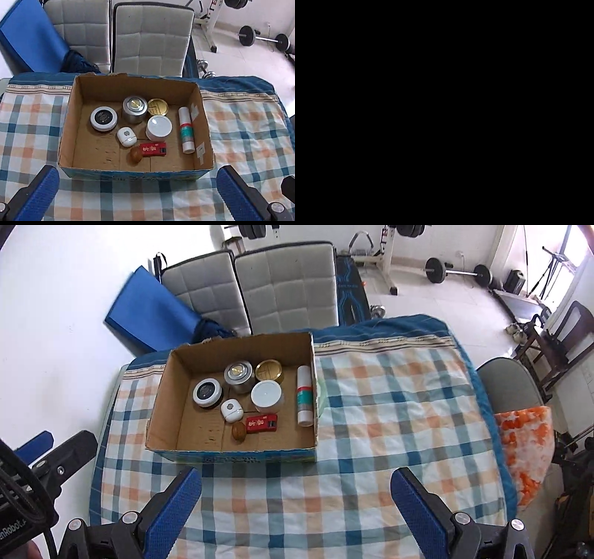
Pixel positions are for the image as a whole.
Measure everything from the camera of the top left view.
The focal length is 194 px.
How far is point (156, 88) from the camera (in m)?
0.538
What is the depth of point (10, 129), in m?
0.493
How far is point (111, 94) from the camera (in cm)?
55.6
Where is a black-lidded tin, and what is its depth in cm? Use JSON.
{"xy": [103, 118], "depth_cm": 51.6}
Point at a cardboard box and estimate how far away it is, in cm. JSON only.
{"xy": [70, 135], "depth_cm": 44.4}
